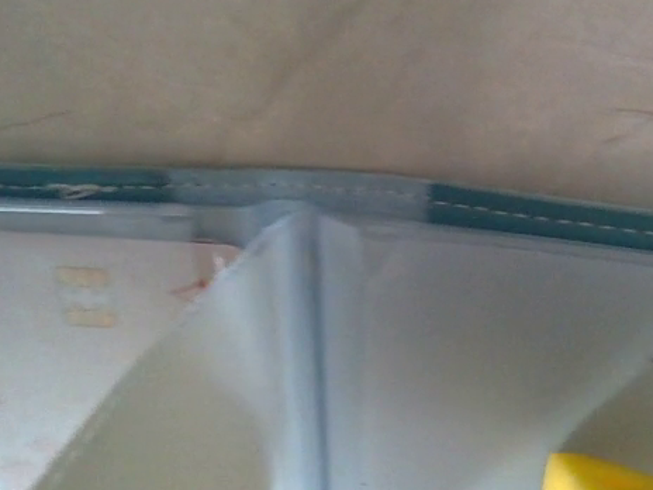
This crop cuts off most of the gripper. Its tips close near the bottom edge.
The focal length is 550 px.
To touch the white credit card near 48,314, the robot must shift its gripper 5.9 cm to the left, 2.5 cm up and 1.3 cm forward.
